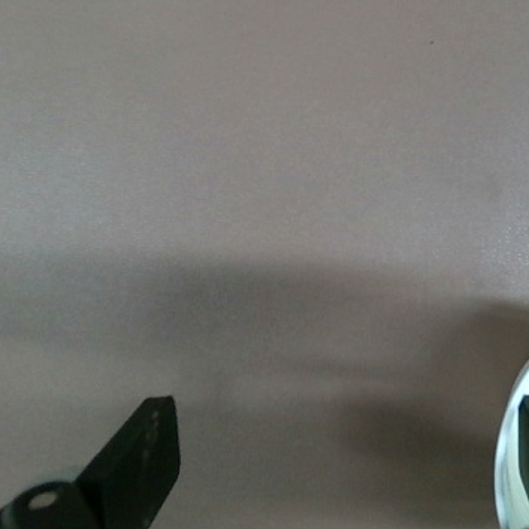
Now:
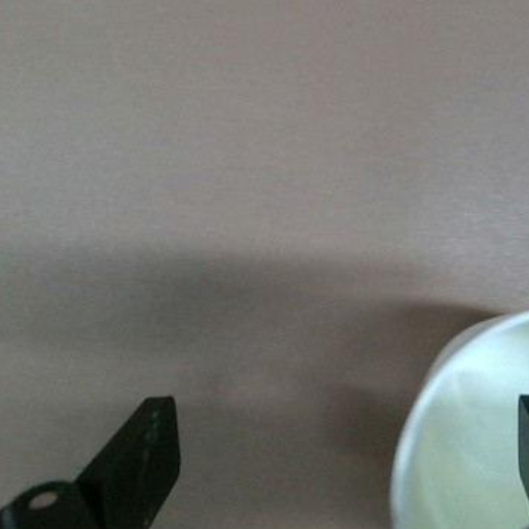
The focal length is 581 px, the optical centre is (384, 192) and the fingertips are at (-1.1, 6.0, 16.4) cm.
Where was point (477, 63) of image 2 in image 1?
out of view
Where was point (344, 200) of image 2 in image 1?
[426, 215]
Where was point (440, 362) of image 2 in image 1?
[520, 376]
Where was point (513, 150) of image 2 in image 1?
out of view
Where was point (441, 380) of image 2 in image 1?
[518, 392]
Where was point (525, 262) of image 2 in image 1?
out of view
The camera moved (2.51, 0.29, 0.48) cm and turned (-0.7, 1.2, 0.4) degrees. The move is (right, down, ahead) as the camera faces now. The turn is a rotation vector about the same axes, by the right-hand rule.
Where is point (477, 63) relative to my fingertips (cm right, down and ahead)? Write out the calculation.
In image 1: out of view, so can't triangulate
Depth by eye ≈ 20.8 cm
Right of the camera = (x - centre x) · depth / focal length = (477 - 384) · 20.8 / 581 = 3.3 cm
Down from the camera = (y - centre y) · depth / focal length = (63 - 192) · 20.8 / 581 = -4.6 cm
From the fingertips = (right, down, depth) - fingertips = (3.3, -4.6, 20.8) - (-1.1, 6.0, 16.4) = (4.4, -10.6, 4.4) cm
Between the fingers? no
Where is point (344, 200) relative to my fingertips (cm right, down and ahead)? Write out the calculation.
In image 1: (426, 215)
Lens distortion: small
Corrected for the turn = (426, 215) rotated by (0.7, -1.2, -0.4) degrees = (414, 208)
Parallax in x = 414 - 344 = 70 px
Pixels from centre = 414 - 384 = 30 px
Depth = (focal length · move right - pixels from centre · move ahead) / parallax = (581 · 2.51 - 30 · 0.48) / 70 = (1458.31 - 14.4) / 70 = 1443.91 / 70 = 20.6 cm
Right of the camera = (x - centre x) · depth / focal length = (344 - 384) · 20.6 / 581 = -1.4 cm
Down from the camera = (y - centre y) · depth / focal length = (200 - 192) · 20.6 / 581 = 0.3 cm
From the fingertips = (right, down, depth) - fingertips = (-1.4, 0.3, 20.6) - (-1.1, 6.0, 16.4) = (-0.3, -5.7, 4.2) cm
Between the fingers? no
